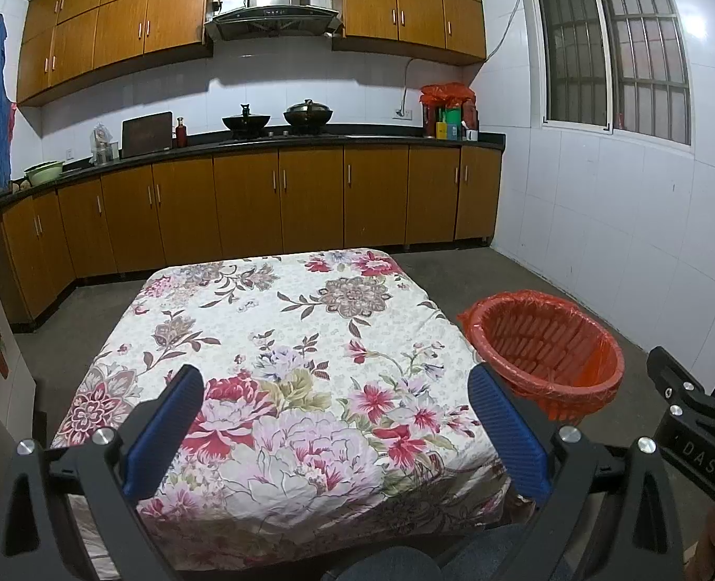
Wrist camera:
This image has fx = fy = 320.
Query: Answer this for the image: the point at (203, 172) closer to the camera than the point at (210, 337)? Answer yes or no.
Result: No.
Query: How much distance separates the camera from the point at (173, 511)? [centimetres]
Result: I'd say 20.8 cm.
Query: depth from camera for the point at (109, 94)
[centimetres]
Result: Maybe 154.3 cm.
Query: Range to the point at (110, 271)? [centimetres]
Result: Close to 164.5 cm.
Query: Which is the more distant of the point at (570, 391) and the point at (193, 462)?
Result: The point at (570, 391) is the more distant one.
